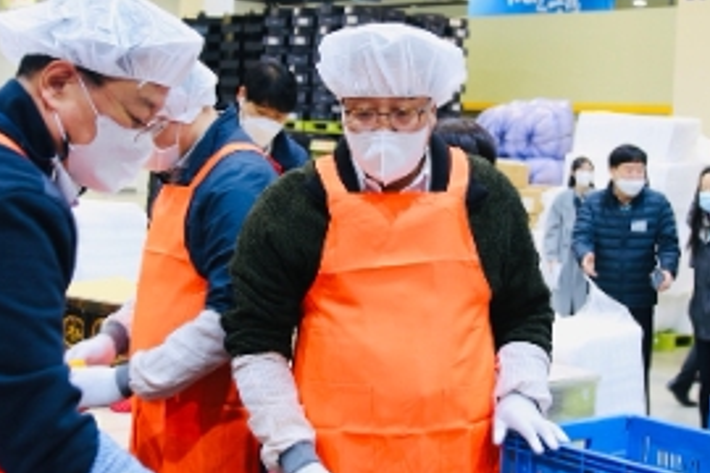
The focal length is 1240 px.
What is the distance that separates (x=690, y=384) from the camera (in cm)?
765

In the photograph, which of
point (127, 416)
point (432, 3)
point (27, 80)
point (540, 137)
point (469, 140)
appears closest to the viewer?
point (27, 80)

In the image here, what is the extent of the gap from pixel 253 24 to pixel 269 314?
819 cm

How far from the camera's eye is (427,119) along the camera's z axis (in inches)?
89.3

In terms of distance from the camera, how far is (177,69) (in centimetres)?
166

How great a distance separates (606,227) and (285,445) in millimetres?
5014

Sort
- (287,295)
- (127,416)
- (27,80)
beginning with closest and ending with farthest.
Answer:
(27,80) < (287,295) < (127,416)

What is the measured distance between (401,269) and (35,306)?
0.86 metres

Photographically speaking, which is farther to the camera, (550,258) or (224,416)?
(550,258)

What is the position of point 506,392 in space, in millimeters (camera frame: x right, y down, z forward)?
(267, 275, 2206)

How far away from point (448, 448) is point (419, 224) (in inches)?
15.1

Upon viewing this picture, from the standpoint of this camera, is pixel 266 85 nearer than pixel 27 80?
No

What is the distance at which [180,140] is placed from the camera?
263cm

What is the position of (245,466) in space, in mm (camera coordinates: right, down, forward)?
(-220, 462, 2512)

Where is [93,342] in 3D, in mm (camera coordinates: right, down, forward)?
(-604, 245, 2866)

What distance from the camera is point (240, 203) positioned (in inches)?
95.0

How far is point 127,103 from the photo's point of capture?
1.64 metres

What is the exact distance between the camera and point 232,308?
2200 millimetres

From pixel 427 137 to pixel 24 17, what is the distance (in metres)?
0.85

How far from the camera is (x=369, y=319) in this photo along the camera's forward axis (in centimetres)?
212

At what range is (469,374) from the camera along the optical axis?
2.16 meters

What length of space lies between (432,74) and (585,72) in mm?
11721

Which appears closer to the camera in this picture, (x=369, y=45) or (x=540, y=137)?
(x=369, y=45)
